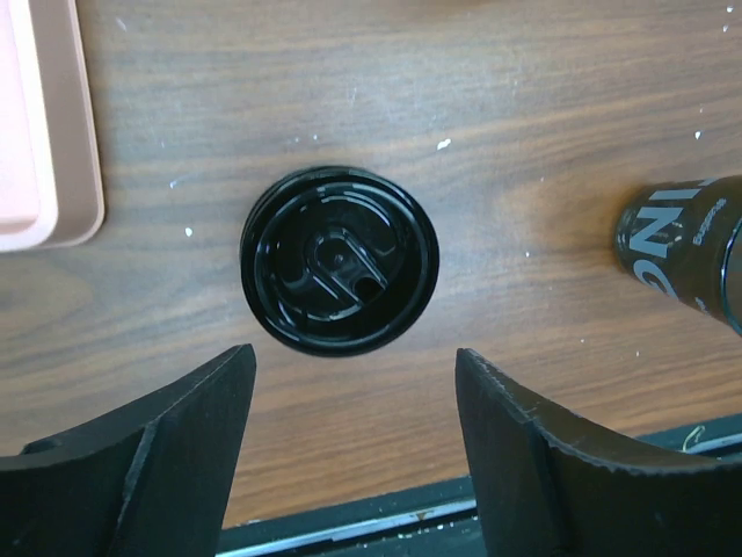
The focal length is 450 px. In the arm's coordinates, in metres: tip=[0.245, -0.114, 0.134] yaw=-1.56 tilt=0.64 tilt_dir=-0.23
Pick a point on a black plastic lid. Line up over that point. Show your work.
Black plastic lid: at (339, 252)
Spot straight below the gripper: (332, 299)
Offset right in the picture ≈ 0.004 m
Offset up in the picture ≈ 0.023 m
Picture right, in the arm's axes = (cos(yaw), sin(yaw)) = (cos(-1.56), sin(-1.56)) = (0.011, -1.000)
Picture up, in the arm's axes = (-sin(yaw), cos(yaw)) = (1.000, 0.011)
Move = offset right * picture right + offset up * picture up = 0.004 * (0.011, -1.000) + 0.023 * (1.000, 0.011) = (0.023, -0.004) m
Goal = tip + move = (0.245, -0.114) + (0.023, -0.004) = (0.268, -0.118) m
Length of the move = sqrt(0.023^2 + (-0.004)^2) = 0.023 m
Lined up before moving (within 0.02 m)? 0.023 >= 0.02, so no
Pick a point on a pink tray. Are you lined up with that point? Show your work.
Pink tray: at (50, 167)
Spot straight below the gripper: (332, 299)
Offset right in the picture ≈ -0.119 m
Offset up in the picture ≈ 0.061 m
Picture right, in the arm's axes = (cos(yaw), sin(yaw)) = (cos(-1.56), sin(-1.56)) = (0.011, -1.000)
Picture up, in the arm's axes = (-sin(yaw), cos(yaw)) = (1.000, 0.011)
Move = offset right * picture right + offset up * picture up = -0.119 * (0.011, -1.000) + 0.061 * (1.000, 0.011) = (0.060, 0.120) m
Goal = tip + move = (0.245, -0.114) + (0.060, 0.120) = (0.305, 0.006) m
Length of the move = sqrt(0.060^2 + 0.120^2) = 0.134 m
Lined up (within 0.02 m)? 0.134 >= 0.02, so no
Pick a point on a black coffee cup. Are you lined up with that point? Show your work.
Black coffee cup: at (678, 229)
Spot straight below the gripper: (332, 299)
Offset right in the picture ≈ 0.183 m
Offset up in the picture ≈ 0.034 m
Picture right, in the arm's axes = (cos(yaw), sin(yaw)) = (cos(-1.56), sin(-1.56)) = (0.011, -1.000)
Picture up, in the arm's axes = (-sin(yaw), cos(yaw)) = (1.000, 0.011)
Move = offset right * picture right + offset up * picture up = 0.183 * (0.011, -1.000) + 0.034 * (1.000, 0.011) = (0.036, -0.183) m
Goal = tip + move = (0.245, -0.114) + (0.036, -0.183) = (0.281, -0.297) m
Length of the move = sqrt(0.036^2 + (-0.183)^2) = 0.187 m
Lined up (within 0.02 m)? 0.187 >= 0.02, so no
